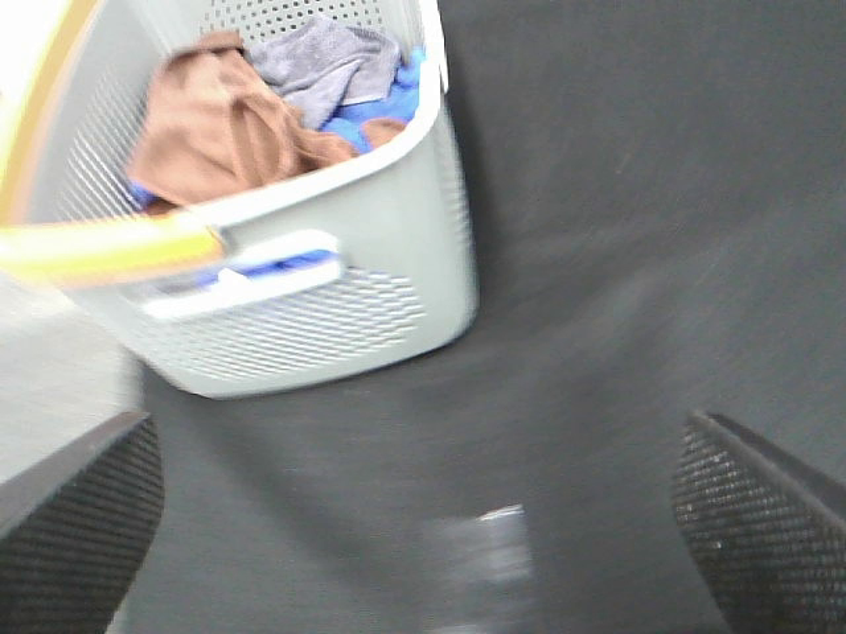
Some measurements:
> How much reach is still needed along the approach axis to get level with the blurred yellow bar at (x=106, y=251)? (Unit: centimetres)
20 cm
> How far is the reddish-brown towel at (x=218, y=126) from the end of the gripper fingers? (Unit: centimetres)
42 cm
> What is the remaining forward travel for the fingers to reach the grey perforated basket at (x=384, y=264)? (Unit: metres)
0.24 m
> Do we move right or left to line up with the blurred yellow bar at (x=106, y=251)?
Left
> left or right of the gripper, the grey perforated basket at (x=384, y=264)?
Left
